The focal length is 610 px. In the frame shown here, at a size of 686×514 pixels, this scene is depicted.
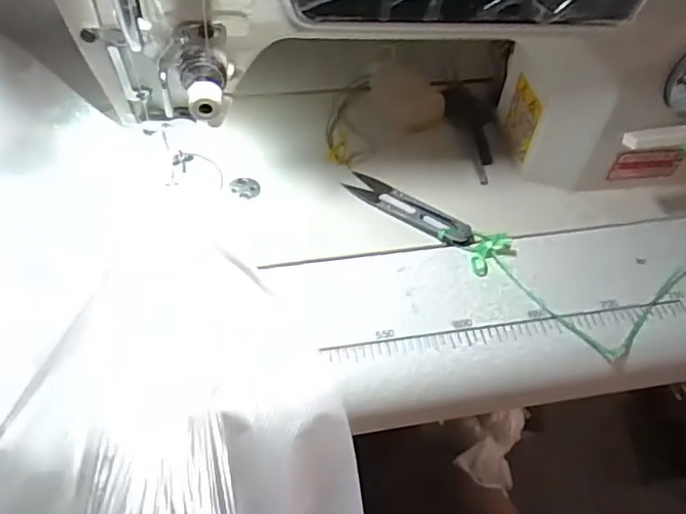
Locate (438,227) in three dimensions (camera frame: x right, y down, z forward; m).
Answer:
(0.065, -0.020, 0.413)

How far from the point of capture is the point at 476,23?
0.326 meters

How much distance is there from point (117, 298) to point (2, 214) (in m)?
0.081

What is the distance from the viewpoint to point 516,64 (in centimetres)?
44.3

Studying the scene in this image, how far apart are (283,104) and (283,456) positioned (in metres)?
0.272

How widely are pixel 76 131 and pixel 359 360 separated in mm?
239

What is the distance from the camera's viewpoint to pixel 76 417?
31.2cm

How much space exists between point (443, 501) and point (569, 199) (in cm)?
26.5

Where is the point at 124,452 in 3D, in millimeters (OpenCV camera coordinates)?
(-110, 98, 308)

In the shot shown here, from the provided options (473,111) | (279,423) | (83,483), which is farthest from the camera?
(473,111)

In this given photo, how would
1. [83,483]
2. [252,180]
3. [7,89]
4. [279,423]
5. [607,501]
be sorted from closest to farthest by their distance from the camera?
[83,483], [279,423], [7,89], [252,180], [607,501]

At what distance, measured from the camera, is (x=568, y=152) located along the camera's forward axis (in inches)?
16.53

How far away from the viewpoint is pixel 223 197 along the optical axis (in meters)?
0.428

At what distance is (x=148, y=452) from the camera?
0.310m

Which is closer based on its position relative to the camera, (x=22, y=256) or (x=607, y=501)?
(x=22, y=256)

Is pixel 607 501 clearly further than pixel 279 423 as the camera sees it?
Yes

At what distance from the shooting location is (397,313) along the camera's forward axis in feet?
1.232

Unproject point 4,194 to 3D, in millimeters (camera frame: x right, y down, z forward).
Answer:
(-198, -37, 362)

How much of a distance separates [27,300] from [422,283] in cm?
23.0

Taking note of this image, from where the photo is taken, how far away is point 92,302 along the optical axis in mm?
347

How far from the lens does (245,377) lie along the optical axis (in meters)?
0.343

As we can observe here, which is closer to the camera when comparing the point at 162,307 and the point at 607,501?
the point at 162,307

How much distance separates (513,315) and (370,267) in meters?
0.096
